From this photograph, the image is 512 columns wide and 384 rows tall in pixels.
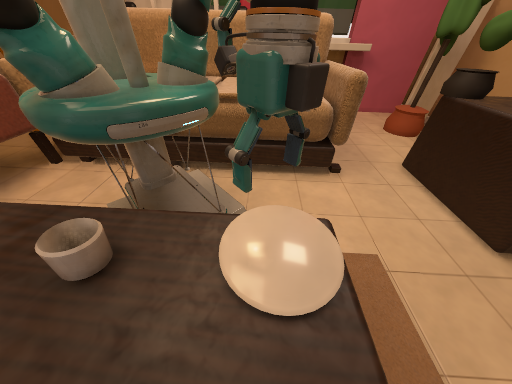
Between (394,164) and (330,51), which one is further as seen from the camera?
(330,51)

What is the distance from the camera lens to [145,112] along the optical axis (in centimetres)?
45.9

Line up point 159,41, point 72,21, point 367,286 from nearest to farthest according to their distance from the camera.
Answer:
point 72,21 < point 367,286 < point 159,41

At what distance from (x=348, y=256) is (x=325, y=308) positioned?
27.61 inches

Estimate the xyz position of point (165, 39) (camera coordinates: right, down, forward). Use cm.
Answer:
(-26.3, -44.3, 54.0)

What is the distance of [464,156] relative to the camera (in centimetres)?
108.8

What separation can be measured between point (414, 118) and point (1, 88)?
10.867 feet

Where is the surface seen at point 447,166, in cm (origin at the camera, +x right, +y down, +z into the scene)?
(121.8, -16.2, 118.4)

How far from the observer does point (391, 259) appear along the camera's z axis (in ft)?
2.924

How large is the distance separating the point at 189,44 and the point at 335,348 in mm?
775

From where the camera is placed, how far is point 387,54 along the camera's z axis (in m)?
2.370

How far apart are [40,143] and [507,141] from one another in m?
2.834

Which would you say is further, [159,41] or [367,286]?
[159,41]

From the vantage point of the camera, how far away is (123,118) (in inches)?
17.39

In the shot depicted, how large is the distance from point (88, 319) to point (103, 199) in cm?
116.1

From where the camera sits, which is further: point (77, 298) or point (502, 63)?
point (502, 63)

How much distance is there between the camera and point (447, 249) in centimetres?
94.3

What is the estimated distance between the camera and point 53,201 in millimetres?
1146

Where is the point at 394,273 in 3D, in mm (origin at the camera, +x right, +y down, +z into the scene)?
(623, 366, 837)

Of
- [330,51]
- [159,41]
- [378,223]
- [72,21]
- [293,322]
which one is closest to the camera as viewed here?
[293,322]

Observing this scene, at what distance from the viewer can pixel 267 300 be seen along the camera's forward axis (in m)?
0.282

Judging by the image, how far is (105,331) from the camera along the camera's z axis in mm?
258

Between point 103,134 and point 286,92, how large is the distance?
1.587ft
